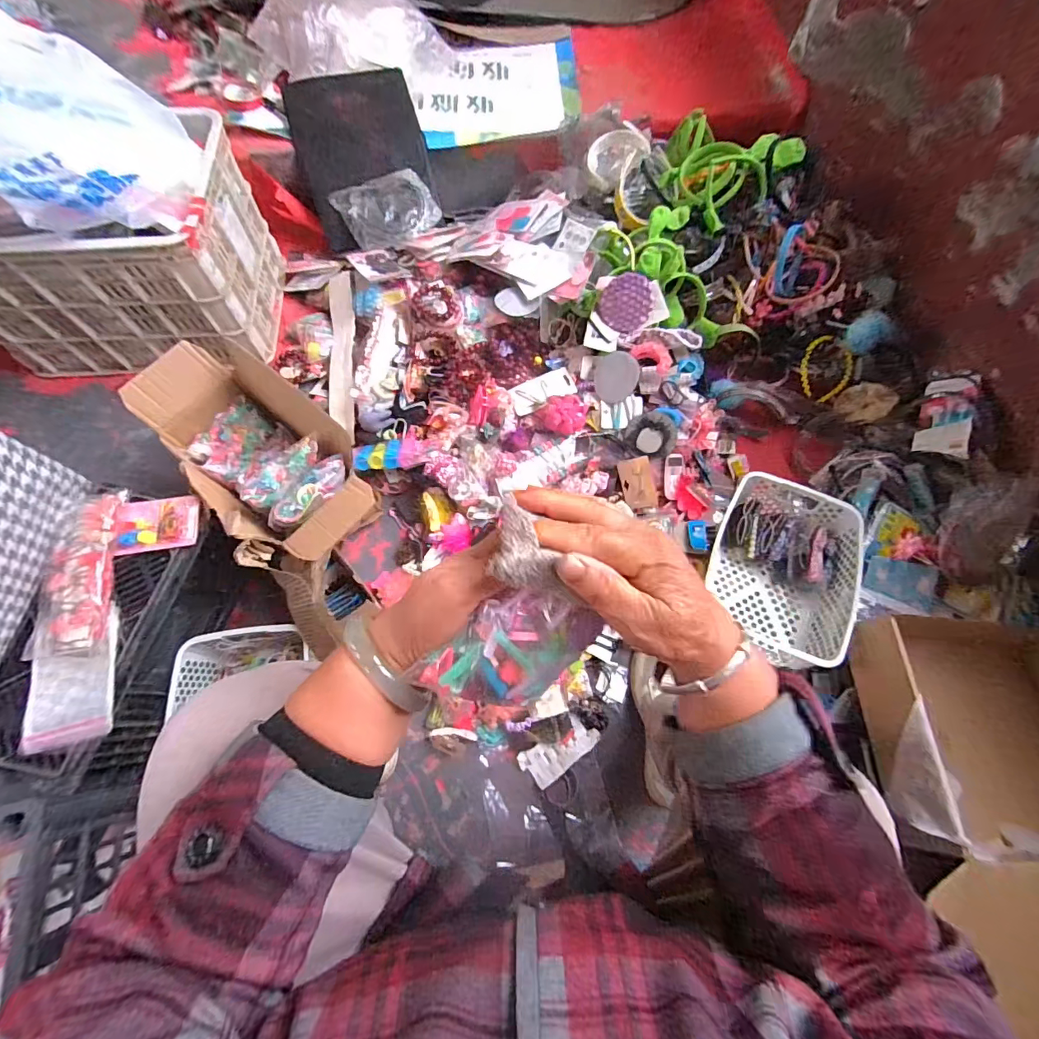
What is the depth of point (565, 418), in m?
0.858
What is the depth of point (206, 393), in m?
0.663
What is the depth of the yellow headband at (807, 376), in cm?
95.9
